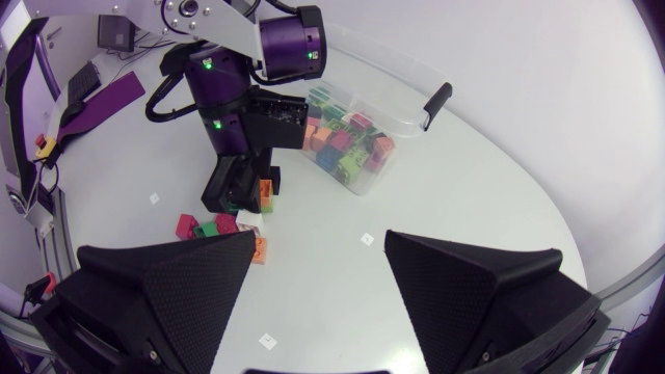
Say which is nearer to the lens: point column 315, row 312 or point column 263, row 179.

point column 315, row 312

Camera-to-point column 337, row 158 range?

roughly 34.2 centimeters

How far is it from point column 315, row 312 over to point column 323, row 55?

roughly 28.1 centimeters

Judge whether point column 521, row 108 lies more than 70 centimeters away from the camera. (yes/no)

no

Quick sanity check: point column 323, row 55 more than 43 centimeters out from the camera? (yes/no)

no

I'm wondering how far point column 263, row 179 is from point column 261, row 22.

roughly 20.1 centimeters

